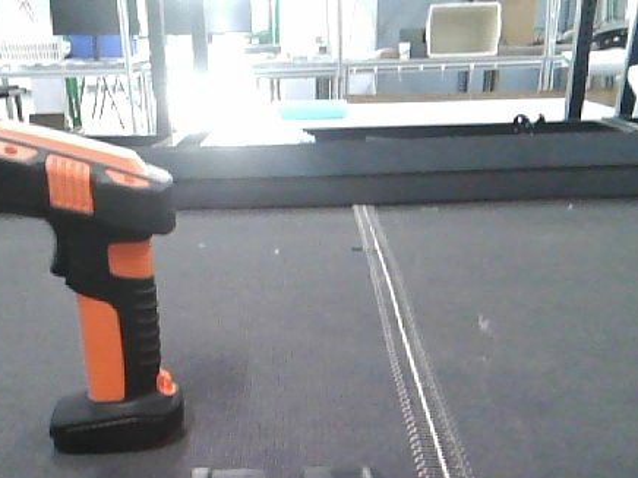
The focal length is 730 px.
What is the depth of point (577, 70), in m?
1.997
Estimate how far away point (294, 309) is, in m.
0.635
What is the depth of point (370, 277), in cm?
70.9
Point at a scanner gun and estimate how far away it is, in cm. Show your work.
Location: (101, 279)
Opposite edges: (67, 134), (95, 453)
Apparent size = √((95 − 67)² + (453 − 134)²) = 320 px
Physical size ≈ 17.8 cm
Distance = focal length × physical size / apparent size = 730 × 17.8 / 320 = 40.6 cm
